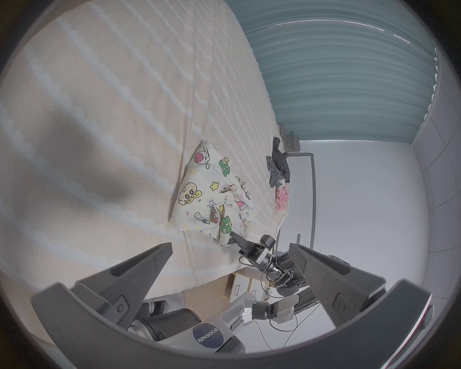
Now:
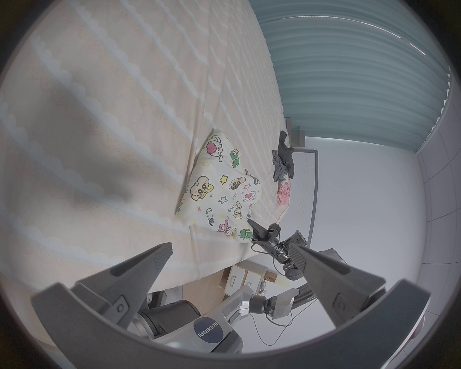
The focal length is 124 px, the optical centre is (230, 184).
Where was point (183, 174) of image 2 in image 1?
[175, 183]
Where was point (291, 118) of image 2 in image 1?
[284, 124]
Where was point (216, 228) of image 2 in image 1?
[210, 234]
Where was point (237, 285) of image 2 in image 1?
[241, 294]
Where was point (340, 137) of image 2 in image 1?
[334, 138]
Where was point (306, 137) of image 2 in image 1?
[300, 141]
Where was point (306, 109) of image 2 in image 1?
[298, 114]
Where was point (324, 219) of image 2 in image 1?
[325, 221]
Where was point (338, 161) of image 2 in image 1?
[334, 162]
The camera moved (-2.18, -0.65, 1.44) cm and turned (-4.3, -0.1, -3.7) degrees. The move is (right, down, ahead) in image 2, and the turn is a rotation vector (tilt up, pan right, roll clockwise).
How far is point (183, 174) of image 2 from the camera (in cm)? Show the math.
Same point in image 1: (175, 183)
Lens distortion: small
Without the rotation = (175, 183) rotated by (4.3, 0.1, 3.7) degrees = (175, 170)
Parallax in x = 175 − 183 = -8 px, too small to triangulate
Depth by eye ≈ 21.7 cm
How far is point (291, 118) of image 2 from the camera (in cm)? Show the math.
Same point in image 1: (284, 124)
Lens distortion: too large to triangulate
Depth by eye ≈ 162.8 cm
